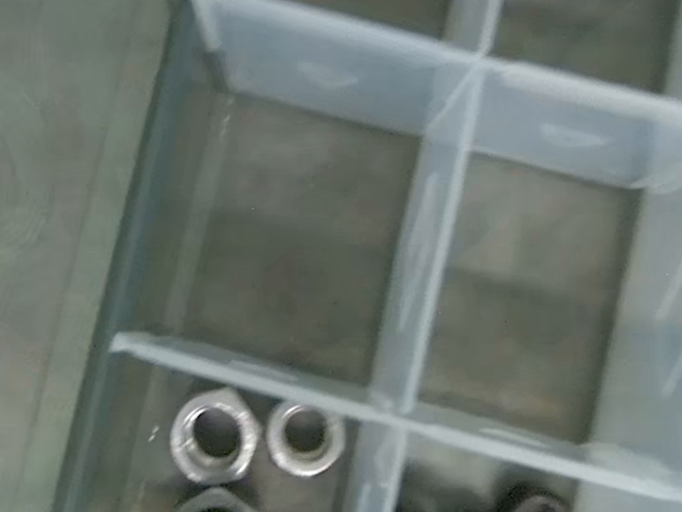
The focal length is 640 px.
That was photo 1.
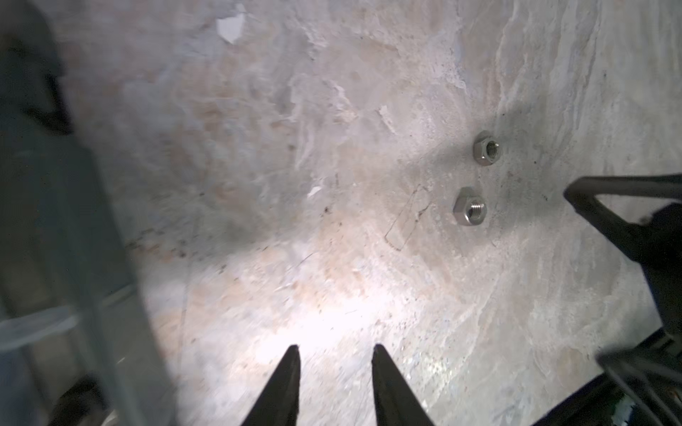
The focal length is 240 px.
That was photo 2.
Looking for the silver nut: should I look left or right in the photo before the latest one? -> left
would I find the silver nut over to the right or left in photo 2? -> right
